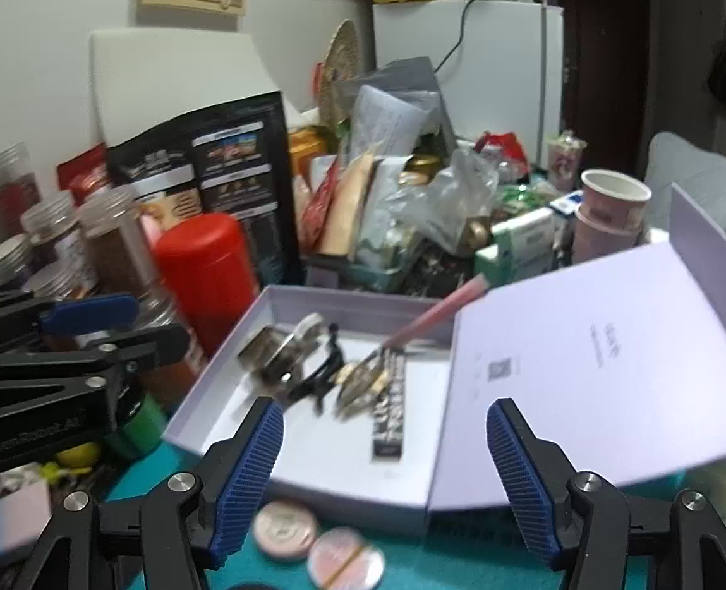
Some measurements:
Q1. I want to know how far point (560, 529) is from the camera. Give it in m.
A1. About 0.061 m.

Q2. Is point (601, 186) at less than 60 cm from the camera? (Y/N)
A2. Y.

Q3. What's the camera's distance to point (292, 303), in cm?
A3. About 44.9 cm.

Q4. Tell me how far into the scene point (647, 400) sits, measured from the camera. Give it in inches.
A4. About 7.3 in.

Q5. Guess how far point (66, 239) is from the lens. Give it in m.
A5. About 0.282 m.

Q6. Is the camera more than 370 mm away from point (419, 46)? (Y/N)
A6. Y.

